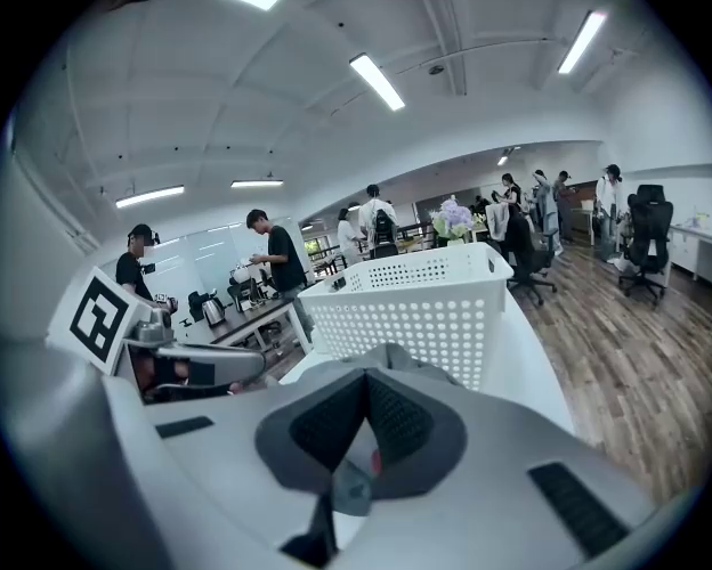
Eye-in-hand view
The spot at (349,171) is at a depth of 3.8 m.
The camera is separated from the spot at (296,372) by 0.4 m.
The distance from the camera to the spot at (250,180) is 3.1 m.
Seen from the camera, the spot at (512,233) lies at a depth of 1.2 m.
